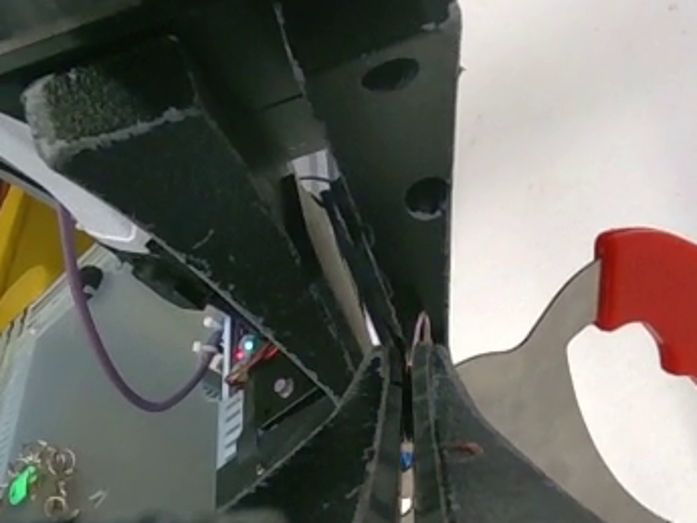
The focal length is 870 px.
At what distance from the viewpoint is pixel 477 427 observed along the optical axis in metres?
0.103

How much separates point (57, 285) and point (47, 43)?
1.000 m

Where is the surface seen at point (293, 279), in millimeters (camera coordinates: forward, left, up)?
(146, 9, -3)

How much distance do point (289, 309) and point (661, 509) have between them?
26.9 cm

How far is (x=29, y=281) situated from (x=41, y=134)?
2887mm

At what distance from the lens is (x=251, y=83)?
0.391ft

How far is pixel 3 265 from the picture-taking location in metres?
2.980

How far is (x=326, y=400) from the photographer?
566 millimetres

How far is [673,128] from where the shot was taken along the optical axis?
0.460 meters

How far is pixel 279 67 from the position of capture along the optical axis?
11.8 centimetres

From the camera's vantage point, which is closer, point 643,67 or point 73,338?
point 643,67

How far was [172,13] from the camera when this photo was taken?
107mm

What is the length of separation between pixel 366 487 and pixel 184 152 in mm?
52

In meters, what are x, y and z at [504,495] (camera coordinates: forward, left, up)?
(0.081, -0.015, -0.022)

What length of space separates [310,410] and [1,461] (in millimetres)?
485

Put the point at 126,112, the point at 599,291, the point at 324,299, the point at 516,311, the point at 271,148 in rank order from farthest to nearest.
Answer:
the point at 516,311 → the point at 599,291 → the point at 324,299 → the point at 271,148 → the point at 126,112

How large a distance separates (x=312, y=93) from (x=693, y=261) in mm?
102

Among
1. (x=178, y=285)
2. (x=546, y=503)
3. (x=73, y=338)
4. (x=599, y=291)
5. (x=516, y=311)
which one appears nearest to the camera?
(x=546, y=503)

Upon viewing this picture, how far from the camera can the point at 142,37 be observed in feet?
0.355

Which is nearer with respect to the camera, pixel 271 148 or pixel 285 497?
pixel 285 497

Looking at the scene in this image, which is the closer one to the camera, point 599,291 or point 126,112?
point 126,112

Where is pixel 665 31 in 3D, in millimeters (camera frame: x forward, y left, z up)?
(503, -189, 137)

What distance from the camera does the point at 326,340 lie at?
157 mm
